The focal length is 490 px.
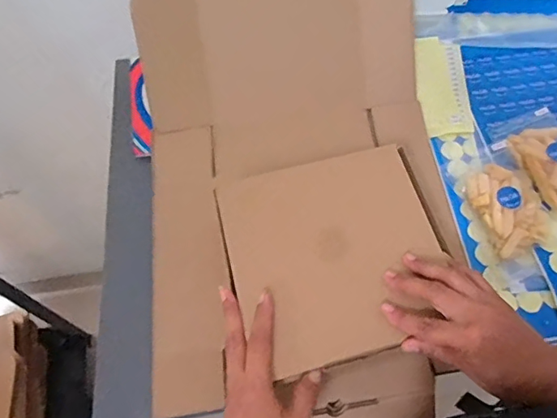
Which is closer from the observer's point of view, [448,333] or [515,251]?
[448,333]

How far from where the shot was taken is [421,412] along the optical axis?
503 millimetres

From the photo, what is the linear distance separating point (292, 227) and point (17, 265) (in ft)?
3.385

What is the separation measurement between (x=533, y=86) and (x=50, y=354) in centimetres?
117.4

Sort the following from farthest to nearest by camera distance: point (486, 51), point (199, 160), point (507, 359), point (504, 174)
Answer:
point (486, 51)
point (199, 160)
point (504, 174)
point (507, 359)

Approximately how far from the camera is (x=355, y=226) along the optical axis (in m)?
0.499

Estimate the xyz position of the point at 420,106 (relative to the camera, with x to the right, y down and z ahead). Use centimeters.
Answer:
(19.2, -13.8, 64.3)

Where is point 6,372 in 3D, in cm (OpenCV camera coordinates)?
(-55.2, 33.3, 110.2)

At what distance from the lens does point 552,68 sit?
68.7 centimetres

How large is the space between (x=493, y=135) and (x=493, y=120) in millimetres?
36

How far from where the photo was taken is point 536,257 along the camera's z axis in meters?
0.557

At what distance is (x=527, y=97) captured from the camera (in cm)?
66.8

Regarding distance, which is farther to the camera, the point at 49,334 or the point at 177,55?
the point at 49,334

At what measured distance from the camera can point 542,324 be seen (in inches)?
20.85

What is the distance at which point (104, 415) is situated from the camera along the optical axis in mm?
512

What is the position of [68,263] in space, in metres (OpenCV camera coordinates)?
(-0.535, 0.137, 1.353)

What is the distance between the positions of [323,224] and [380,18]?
303mm

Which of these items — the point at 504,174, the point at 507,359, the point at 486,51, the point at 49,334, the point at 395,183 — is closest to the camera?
the point at 507,359

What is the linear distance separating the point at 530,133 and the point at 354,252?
313 mm

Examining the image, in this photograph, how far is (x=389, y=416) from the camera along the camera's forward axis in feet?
1.627

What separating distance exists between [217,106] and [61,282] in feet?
2.960

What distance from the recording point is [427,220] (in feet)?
1.626

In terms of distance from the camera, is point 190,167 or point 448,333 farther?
point 190,167
